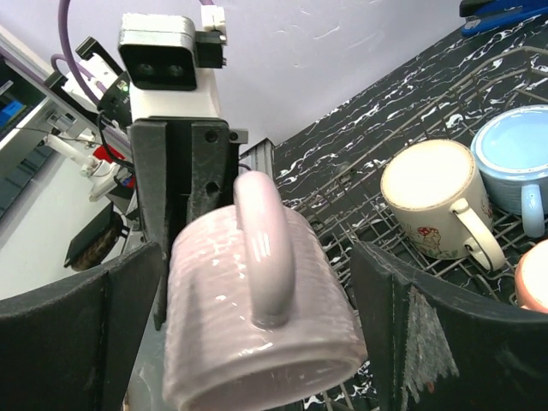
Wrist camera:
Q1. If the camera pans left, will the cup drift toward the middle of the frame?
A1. no

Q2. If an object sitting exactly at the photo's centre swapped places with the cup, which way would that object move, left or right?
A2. right

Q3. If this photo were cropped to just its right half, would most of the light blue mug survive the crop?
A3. yes

